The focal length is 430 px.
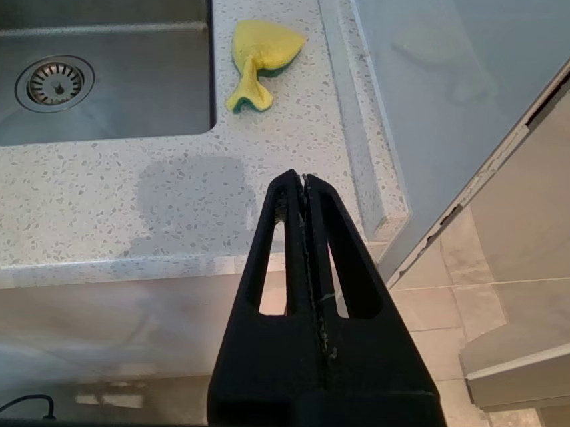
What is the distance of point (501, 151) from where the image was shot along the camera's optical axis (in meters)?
0.179

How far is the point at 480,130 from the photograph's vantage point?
0.612ft

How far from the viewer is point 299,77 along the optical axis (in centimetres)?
35.5

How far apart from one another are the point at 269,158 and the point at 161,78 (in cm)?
39.6

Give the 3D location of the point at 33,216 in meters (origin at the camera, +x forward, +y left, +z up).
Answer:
(0.281, 0.171, -0.002)

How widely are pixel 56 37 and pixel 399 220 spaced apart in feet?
2.142

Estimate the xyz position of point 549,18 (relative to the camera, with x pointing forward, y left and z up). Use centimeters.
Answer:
(14.1, -8.5, 6.3)

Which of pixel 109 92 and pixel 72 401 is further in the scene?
pixel 72 401

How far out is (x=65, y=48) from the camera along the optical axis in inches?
25.63

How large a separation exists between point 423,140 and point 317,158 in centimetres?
9.5

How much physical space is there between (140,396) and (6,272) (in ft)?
2.482

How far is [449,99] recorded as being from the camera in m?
0.209

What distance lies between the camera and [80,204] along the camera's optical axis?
0.940ft

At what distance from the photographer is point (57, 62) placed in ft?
2.090

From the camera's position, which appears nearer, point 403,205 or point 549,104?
point 549,104

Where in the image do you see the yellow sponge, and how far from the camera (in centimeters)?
[259,57], 33.8 centimeters

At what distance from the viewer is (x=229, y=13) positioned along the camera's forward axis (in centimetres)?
38.9
